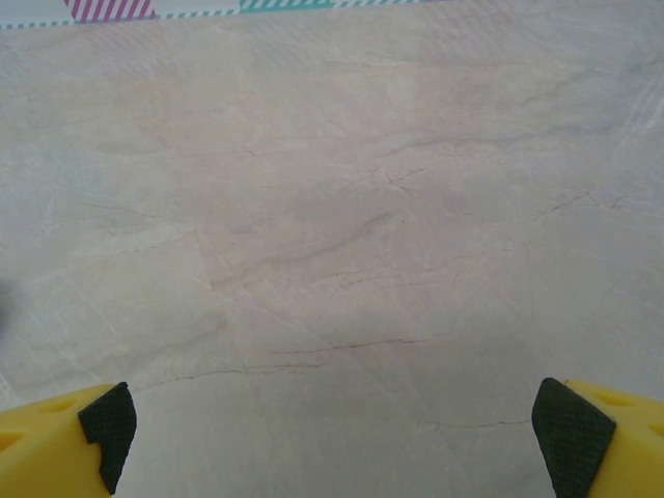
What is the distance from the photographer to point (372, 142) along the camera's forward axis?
0.244 m

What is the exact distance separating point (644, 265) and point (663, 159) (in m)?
0.077

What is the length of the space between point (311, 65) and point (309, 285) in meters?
0.192

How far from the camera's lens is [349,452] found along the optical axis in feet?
0.475

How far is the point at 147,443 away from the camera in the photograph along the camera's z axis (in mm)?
152

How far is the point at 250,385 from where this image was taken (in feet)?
0.533

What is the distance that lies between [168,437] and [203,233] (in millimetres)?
99

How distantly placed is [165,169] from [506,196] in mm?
195

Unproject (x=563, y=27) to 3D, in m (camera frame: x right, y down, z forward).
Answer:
(0.180, -0.169, 0.306)

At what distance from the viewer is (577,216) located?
199 mm

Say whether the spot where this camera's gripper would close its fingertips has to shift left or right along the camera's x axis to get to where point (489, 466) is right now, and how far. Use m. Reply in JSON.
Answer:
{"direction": "right", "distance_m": 0.054}

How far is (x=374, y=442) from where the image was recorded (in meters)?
0.146

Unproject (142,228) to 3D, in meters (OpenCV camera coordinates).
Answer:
(-0.099, -0.012, 0.218)

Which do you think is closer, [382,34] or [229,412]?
[229,412]

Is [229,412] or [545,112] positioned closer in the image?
[229,412]

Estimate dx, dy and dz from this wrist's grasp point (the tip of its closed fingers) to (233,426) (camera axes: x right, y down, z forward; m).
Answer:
(-0.037, 0.032, 0.060)

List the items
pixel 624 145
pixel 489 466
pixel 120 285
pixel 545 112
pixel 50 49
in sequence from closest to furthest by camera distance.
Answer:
1. pixel 489 466
2. pixel 120 285
3. pixel 624 145
4. pixel 545 112
5. pixel 50 49

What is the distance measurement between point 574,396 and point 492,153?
0.180 metres

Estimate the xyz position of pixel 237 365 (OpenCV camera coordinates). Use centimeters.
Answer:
(-3.7, 4.7, 16.8)

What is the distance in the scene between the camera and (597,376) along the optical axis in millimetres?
153

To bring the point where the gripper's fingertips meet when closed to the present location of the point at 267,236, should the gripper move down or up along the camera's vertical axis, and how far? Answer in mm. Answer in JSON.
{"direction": "up", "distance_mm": 42}

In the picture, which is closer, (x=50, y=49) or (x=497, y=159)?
(x=497, y=159)

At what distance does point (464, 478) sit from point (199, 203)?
0.180 m

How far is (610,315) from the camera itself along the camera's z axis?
0.167 m

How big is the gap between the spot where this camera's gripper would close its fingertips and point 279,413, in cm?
7.1

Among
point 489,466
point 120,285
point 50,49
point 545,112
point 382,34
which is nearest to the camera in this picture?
point 489,466

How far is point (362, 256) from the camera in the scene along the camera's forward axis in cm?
19.5
